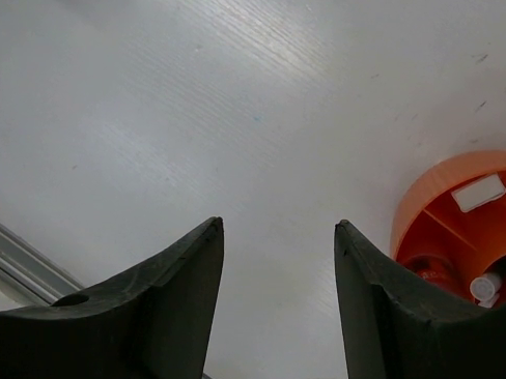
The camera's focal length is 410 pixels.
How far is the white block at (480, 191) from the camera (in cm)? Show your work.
Actual size ≈ 2.9 cm
Edge pixels: (457, 203), (501, 182)
Size in pixels = √((501 - 457)² + (203 - 182)²) = 49 px
Distance from the camera = focal length · actual size / size in pixels = 410 · 2.9 / 49 = 24.3 cm
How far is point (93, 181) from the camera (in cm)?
40.0
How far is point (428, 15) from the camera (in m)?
0.32
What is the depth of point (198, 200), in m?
0.38
